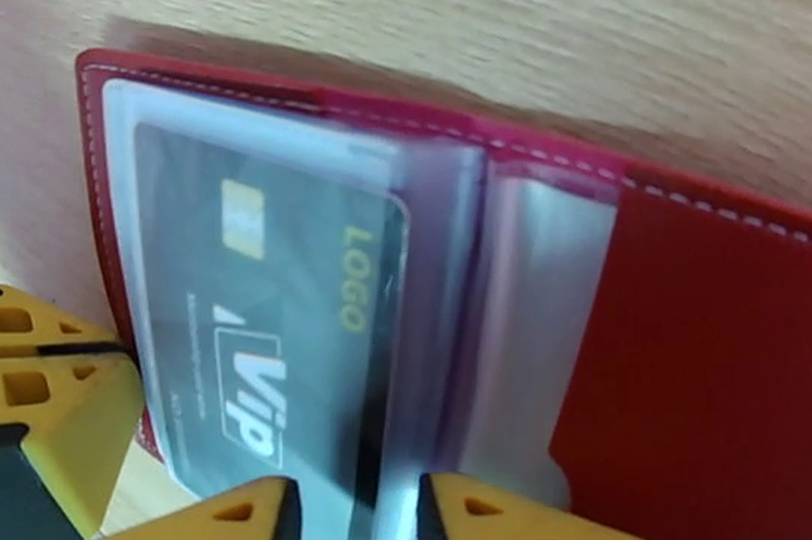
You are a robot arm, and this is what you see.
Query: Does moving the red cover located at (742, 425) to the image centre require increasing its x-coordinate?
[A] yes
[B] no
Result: B
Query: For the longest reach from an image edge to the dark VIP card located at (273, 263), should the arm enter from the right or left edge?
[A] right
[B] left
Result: A
